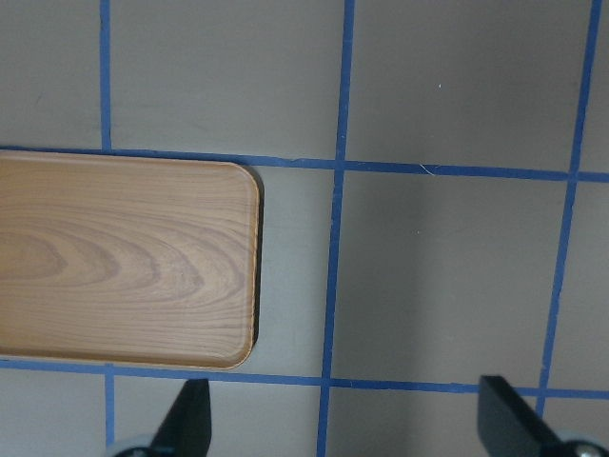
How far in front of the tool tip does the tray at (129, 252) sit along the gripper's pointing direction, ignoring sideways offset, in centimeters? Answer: 31.8 centimeters
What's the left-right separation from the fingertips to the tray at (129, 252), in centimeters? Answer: left: 20.7 centimeters
